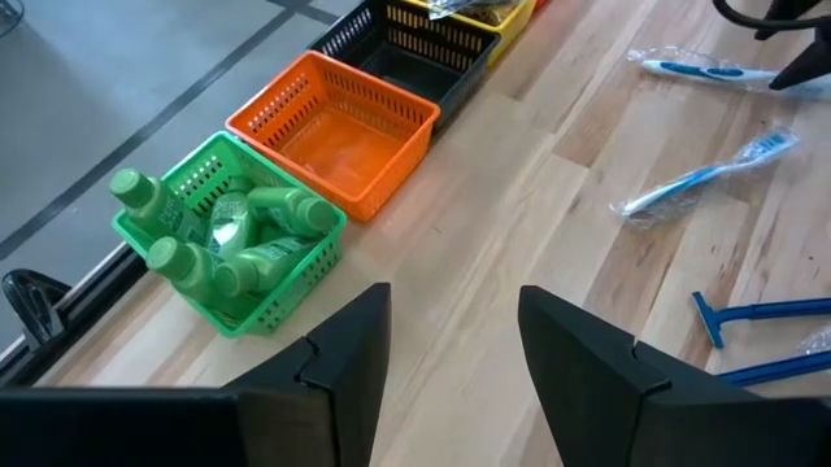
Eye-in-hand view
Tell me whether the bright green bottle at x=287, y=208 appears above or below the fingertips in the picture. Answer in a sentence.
The bright green bottle at x=287, y=208 appears above the fingertips in the picture.
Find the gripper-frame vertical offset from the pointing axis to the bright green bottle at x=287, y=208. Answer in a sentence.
Move 2.6cm down.
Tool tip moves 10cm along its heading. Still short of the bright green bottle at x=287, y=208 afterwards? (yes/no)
Yes.
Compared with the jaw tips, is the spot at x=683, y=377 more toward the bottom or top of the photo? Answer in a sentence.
The spot at x=683, y=377 is closer to the bottom edge than the jaw tips.
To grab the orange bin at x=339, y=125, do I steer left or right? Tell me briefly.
Left, that's it.
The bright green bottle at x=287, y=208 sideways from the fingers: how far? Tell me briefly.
Roughly 10.2cm left.
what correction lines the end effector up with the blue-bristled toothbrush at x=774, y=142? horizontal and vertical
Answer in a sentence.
That's 29.6cm right and 1.0cm up.
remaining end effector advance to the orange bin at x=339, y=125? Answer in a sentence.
The orange bin at x=339, y=125 is 33.4cm ahead.
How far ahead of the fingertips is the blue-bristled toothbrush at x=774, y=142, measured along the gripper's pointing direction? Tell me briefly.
Roughly 26.9cm ahead of the tips.
